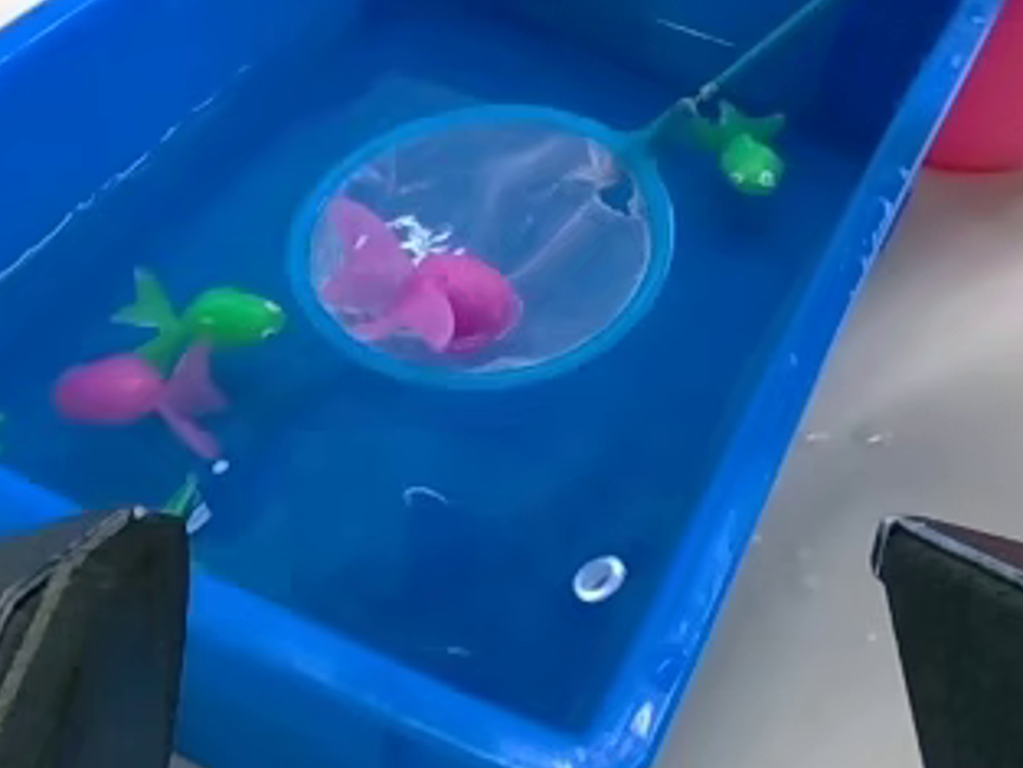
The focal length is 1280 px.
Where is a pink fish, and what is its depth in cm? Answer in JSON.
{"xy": [112, 393], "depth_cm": 26.6}
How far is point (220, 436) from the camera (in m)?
0.27
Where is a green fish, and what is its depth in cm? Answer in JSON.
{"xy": [227, 318], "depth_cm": 27.4}
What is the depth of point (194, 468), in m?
0.26
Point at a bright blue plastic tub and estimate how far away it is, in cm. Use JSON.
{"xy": [410, 681], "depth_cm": 17.8}
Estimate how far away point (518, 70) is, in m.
0.38
